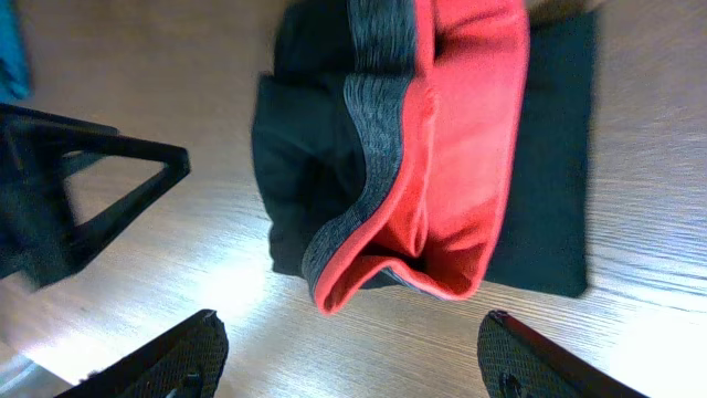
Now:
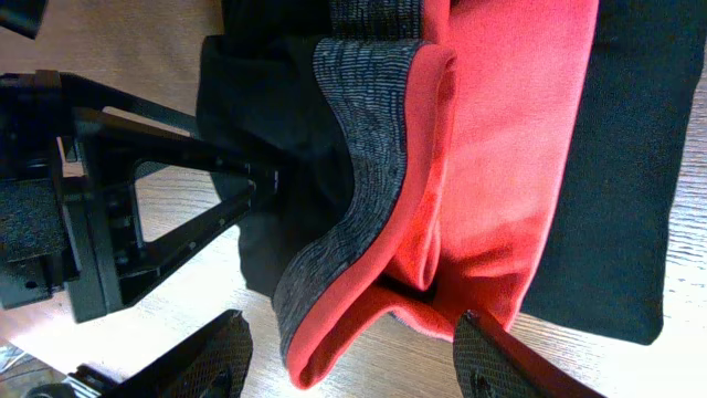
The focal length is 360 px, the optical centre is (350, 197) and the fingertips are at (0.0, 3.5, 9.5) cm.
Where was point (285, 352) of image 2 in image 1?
[313, 287]
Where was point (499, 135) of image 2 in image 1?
[466, 141]
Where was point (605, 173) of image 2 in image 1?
[540, 171]
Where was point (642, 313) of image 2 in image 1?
[571, 274]
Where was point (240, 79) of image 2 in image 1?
[286, 104]
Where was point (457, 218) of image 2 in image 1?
[439, 205]
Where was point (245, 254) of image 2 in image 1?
[275, 240]
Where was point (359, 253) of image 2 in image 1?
[369, 214]
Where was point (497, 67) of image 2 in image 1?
[463, 96]
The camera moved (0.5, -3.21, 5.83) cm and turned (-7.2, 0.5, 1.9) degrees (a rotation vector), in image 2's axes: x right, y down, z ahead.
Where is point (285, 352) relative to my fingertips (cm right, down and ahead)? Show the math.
Same point in image 1: (313, 287)
Lens distortion: small
Corrected for the turn = (313, 287) rotated by (7.2, -0.5, -1.9) degrees = (313, 241)
Shift in y = 241 - 352 = -111 px
Pixels from centre = 241 - 197 = 44 px
Depth = (focal length × move down - pixels from centre × move ahead) / shift = (360 × (-3.21) - 44 × 5.83) / (-111) = (-1155.6 - 256.52) / (-111) = -1412.12 / (-111) = 12.7 cm
Right of the camera = (x - centre x) × depth / focal length = (285 - 350) × 12.7 / 360 = -2.3 cm
Down from the camera = (y - centre y) × depth / focal length = (352 - 197) × 12.7 / 360 = 5.5 cm
From the fingertips = (right, down, depth) - fingertips = (-2.3, 5.5, 12.7) - (0.0, 3.5, 9.5) = (-2.3, 2.0, 3.2) cm
Would the fingertips close on that exact spot? no
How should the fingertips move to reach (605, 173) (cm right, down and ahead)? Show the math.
Same point in image 1: (540, 171)
Lens distortion: small
Corrected for the turn = (540, 171) rotated by (7.2, -0.5, -1.9) degrees = (538, 119)
Shift in x = 538 - 605 = -67 px
Pixels from centre = 538 - 350 = 188 px
Depth = (focal length × move right - pixels from centre × move ahead) / shift = (360 × 0.5 - 188 × 5.83) / (-67) = (180 - 1096.04) / (-67) = -916.04 / (-67) = 13.7 cm
Right of the camera ≈ 9.9 cm
Down from the camera ≈ -1.0 cm
From the fingertips = (right, down, depth) - fingertips = (9.9, -1.0, 13.7) - (0.0, 3.5, 9.5) = (9.9, -4.5, 4.2) cm
Would the fingertips close on that exact spot? no
